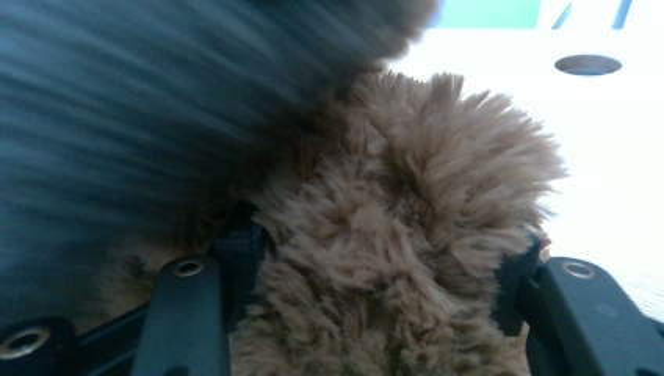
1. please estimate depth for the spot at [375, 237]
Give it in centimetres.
around 7.7 centimetres
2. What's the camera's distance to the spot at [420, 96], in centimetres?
around 8.9 centimetres
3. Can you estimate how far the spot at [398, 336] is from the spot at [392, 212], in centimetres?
around 2.7 centimetres
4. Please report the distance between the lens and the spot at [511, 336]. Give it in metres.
around 0.076 metres
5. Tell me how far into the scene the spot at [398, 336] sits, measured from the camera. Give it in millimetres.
around 72 millimetres
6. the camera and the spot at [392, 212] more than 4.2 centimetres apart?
yep
